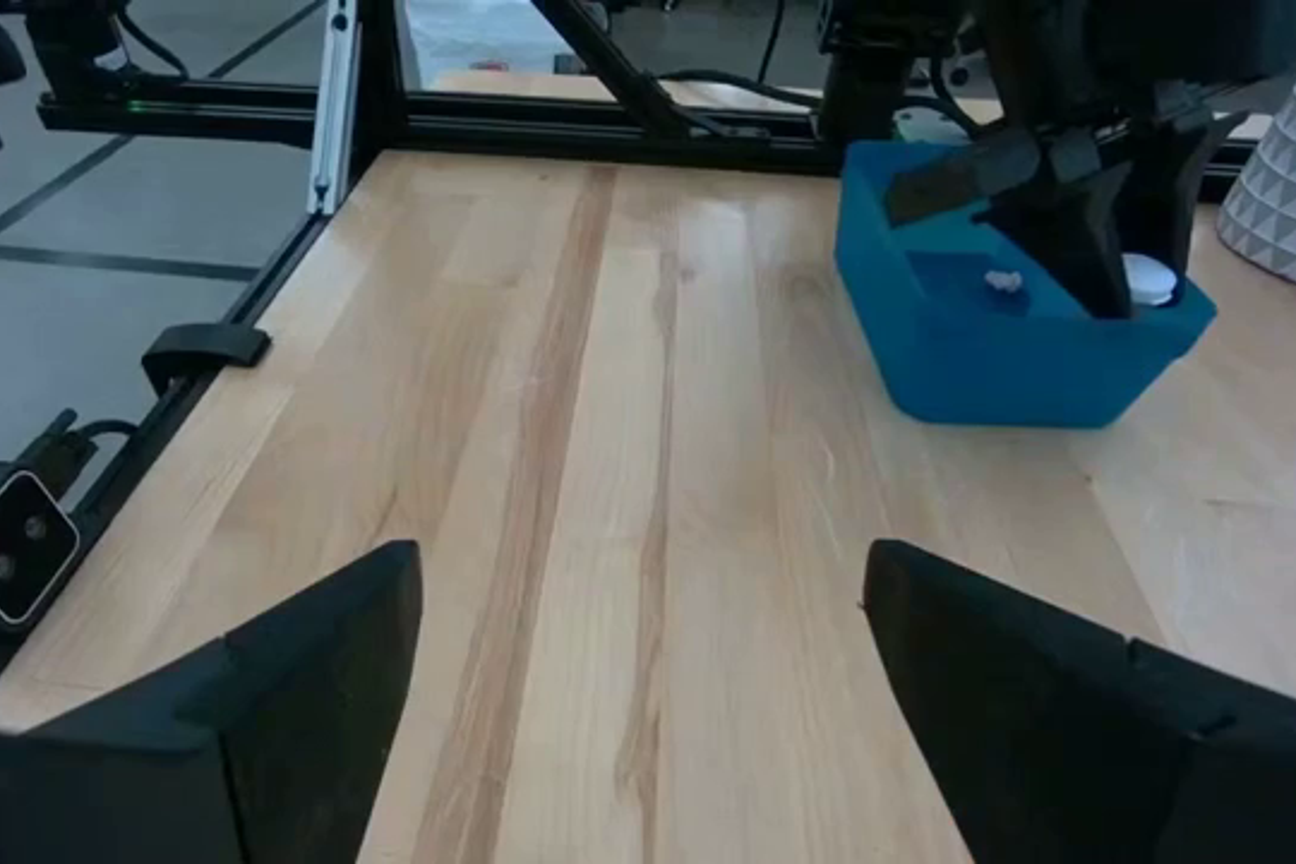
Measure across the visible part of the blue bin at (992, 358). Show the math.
Real size ≈ 17.4 cm
Edges: (838, 232), (1137, 396)
Size in the image = √((1137 − 838)² + (396 − 232)²) = 341 px
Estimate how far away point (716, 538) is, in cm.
31.8
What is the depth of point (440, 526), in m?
0.322
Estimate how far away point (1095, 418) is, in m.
0.362
